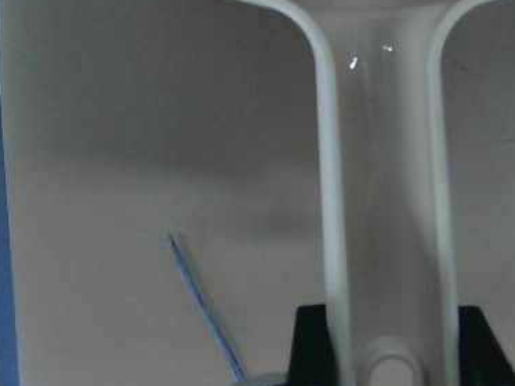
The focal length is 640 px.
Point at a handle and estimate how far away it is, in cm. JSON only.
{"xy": [392, 303], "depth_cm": 15.6}
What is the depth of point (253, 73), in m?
0.256
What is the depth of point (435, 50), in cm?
16.5
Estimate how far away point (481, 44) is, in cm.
25.6
